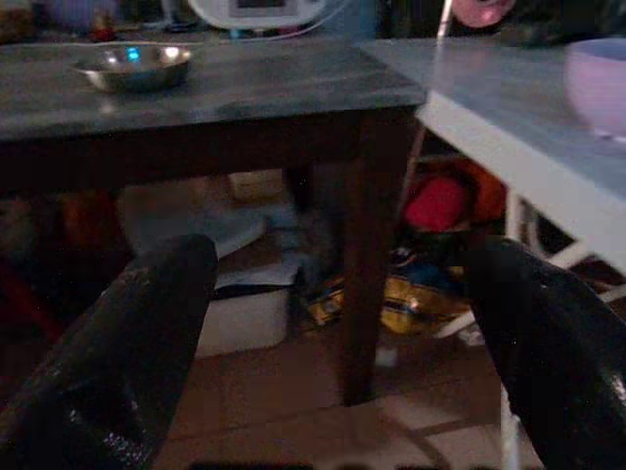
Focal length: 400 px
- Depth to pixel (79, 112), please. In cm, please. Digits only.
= 37.6
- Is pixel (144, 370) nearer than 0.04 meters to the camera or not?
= No
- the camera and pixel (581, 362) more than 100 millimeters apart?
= No
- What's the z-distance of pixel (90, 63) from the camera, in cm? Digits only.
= 47.3
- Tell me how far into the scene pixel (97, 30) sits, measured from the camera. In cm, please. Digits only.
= 65.4
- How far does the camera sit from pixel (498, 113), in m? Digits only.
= 0.350
